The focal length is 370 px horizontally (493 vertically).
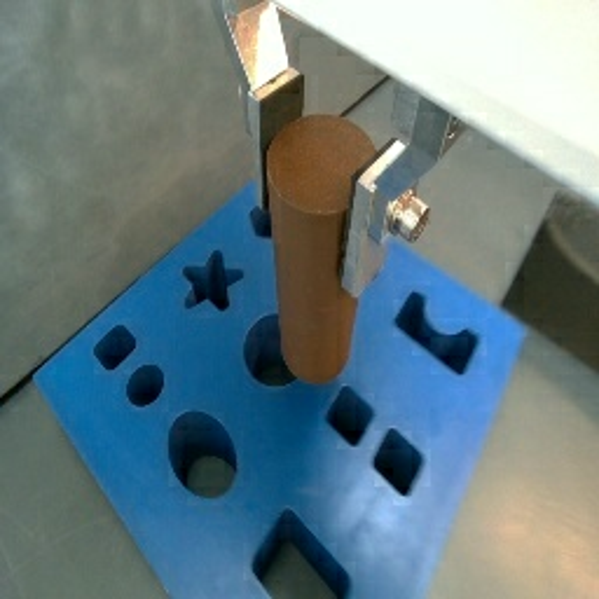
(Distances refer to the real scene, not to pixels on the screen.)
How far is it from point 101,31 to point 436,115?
32.2 cm

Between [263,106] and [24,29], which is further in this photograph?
[24,29]

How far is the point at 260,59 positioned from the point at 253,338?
0.15m

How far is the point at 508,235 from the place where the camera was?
1.205 ft

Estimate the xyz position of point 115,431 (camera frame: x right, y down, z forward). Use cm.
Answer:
(-10.1, 5.6, 20.8)

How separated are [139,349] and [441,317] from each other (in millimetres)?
201

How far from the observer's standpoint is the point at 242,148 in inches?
15.11

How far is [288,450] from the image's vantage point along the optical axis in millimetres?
203

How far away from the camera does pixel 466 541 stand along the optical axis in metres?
0.23

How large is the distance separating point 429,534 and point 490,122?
6.42 inches

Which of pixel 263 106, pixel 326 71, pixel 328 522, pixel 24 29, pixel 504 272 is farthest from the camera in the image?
pixel 326 71

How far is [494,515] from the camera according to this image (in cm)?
23.4

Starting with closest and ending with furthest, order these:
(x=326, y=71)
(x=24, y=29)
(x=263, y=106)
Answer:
(x=263, y=106) < (x=24, y=29) < (x=326, y=71)

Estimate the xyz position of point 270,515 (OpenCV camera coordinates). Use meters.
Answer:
(-0.011, 0.082, 0.186)

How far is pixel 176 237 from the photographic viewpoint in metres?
0.34

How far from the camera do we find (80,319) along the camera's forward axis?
293mm

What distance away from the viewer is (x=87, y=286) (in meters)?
0.30

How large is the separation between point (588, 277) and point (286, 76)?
0.26 metres

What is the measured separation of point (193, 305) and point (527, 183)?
381 millimetres

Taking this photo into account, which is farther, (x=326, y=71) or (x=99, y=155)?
(x=326, y=71)

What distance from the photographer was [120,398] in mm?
218

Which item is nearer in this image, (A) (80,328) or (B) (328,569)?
(B) (328,569)

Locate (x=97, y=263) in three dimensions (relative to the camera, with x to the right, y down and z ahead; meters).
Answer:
(-0.162, -0.024, 0.302)
